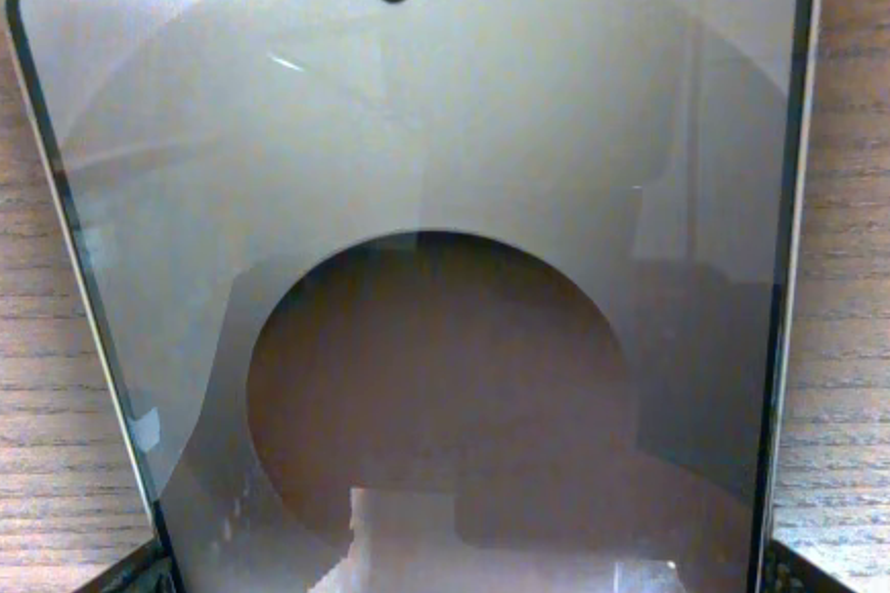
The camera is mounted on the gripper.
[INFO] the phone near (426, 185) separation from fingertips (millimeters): 56
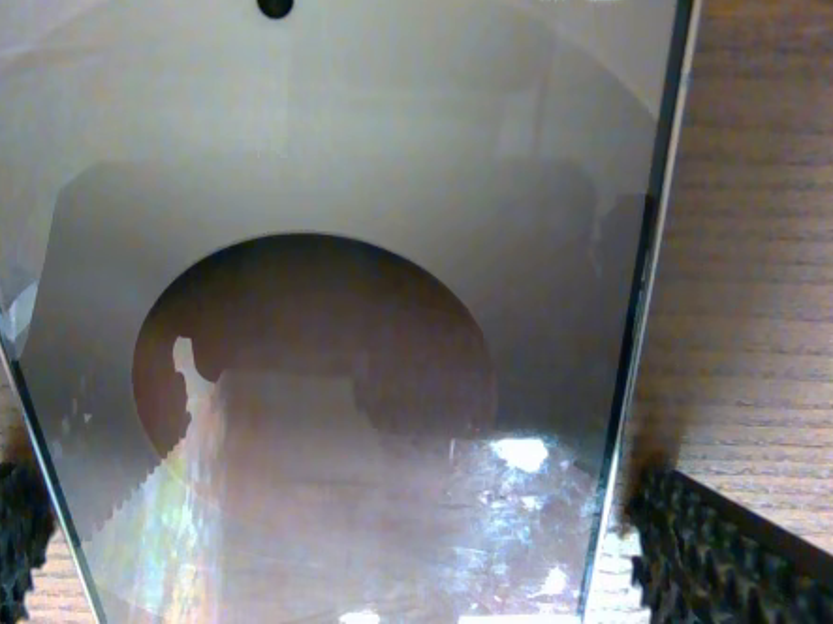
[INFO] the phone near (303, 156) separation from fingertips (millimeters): 55
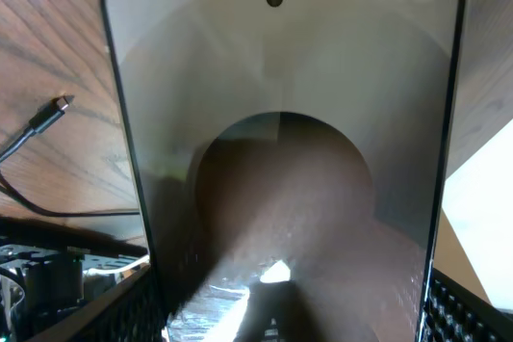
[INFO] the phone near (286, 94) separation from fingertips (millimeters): 56
